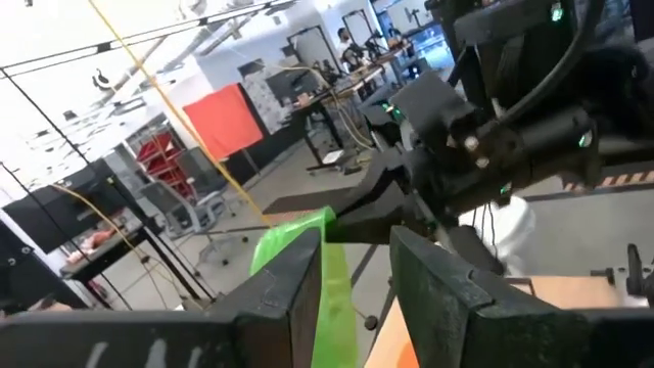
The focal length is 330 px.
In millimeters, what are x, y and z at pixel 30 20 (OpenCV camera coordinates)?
(-3505, -1951, 3843)

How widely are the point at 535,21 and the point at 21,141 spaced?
17.921 feet

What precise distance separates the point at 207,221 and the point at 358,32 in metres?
3.596

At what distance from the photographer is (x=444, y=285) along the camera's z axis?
0.224 ft

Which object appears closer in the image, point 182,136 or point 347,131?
point 347,131

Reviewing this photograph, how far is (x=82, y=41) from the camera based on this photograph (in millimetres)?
4283

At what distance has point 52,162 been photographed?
4.199 metres

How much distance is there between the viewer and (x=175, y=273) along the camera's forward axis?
8.895 feet

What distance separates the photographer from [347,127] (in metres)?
4.495

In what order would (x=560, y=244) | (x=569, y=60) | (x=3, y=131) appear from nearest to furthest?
(x=569, y=60) < (x=560, y=244) < (x=3, y=131)

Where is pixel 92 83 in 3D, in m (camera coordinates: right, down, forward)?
(-3.376, -1.486, 4.657)

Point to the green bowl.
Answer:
(336, 307)

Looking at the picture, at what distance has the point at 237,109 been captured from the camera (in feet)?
17.525

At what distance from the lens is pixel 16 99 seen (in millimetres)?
3957

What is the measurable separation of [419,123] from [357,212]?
3.23 inches

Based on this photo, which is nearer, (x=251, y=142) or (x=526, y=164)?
(x=526, y=164)

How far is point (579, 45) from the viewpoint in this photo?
18.5 centimetres

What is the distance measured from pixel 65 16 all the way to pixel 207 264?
141.53 inches
